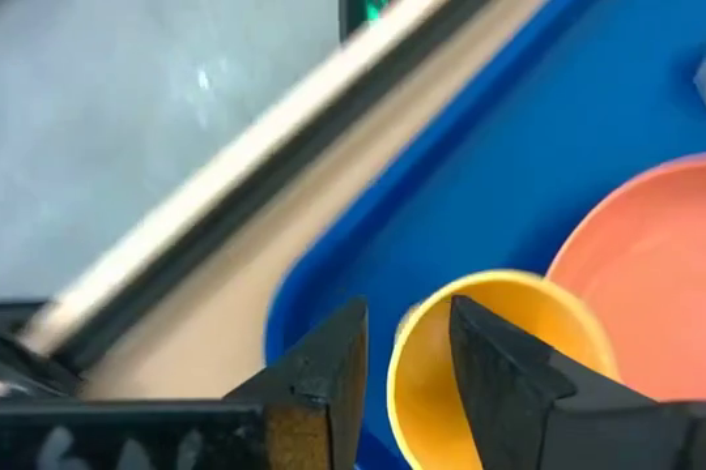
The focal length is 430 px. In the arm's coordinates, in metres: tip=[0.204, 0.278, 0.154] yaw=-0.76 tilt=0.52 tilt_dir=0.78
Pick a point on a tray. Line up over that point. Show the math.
Tray: at (578, 110)
Spot straight below the gripper: (381, 313)
Offset right in the image ≈ 0.150 m
Offset up in the image ≈ 0.153 m
Image right, in the arm's axes = (cos(yaw), sin(yaw)) = (cos(-0.76), sin(-0.76)) = (0.725, -0.689)
Image up, in the arm's axes = (-sin(yaw), cos(yaw)) = (0.689, 0.725)
Move = offset right * image right + offset up * image up = 0.150 * (0.725, -0.689) + 0.153 * (0.689, 0.725) = (0.214, 0.008) m
Goal = tip + move = (0.204, 0.278) + (0.214, 0.008) = (0.418, 0.286) m
Distance to move = sqrt(0.214^2 + 0.008^2) = 0.214 m
Lined up to begin with (within 0.02 m)? 0.214 >= 0.02, so no
